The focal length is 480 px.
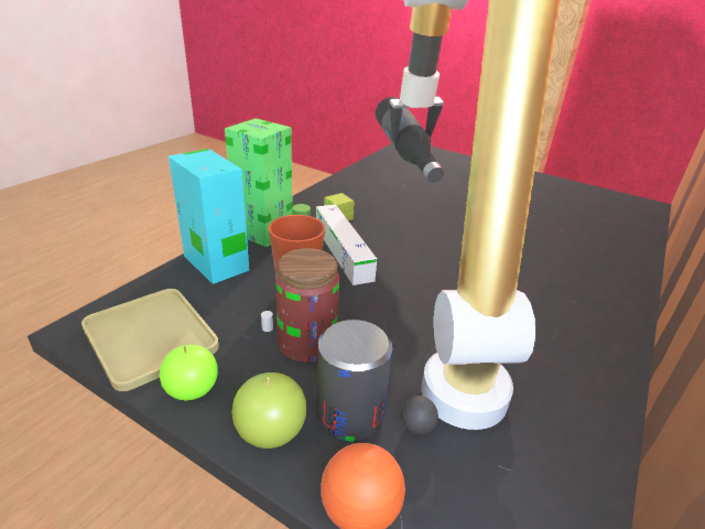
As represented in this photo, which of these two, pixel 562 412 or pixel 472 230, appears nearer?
pixel 472 230

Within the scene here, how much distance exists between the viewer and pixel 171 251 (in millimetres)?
2582

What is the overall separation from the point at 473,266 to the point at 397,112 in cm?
42.2

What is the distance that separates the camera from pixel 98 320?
646 mm

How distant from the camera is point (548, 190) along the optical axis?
3.665ft

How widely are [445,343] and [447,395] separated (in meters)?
0.07

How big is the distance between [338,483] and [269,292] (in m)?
0.37

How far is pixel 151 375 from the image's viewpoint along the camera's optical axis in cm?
56.1

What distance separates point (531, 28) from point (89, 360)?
1.939 ft

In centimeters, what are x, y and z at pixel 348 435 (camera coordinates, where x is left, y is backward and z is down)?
(0.4, -49.8, 17.7)

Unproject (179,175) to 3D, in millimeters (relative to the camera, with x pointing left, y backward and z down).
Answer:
(249, -695, -127)

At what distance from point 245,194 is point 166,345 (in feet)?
0.97

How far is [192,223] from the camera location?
71.6cm

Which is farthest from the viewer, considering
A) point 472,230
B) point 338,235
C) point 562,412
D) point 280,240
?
point 338,235

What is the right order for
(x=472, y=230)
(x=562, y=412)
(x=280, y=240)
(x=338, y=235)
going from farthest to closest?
(x=338, y=235)
(x=280, y=240)
(x=562, y=412)
(x=472, y=230)

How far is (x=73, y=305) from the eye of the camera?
2.16m

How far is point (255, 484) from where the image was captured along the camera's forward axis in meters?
0.46

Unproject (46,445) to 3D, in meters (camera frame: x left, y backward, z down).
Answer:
(0.981, -1.559, 0.582)

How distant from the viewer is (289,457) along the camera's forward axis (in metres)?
0.49

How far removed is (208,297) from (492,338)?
0.42m

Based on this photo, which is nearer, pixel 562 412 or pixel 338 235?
pixel 562 412

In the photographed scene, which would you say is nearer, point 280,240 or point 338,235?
point 280,240

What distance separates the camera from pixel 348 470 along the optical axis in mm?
401
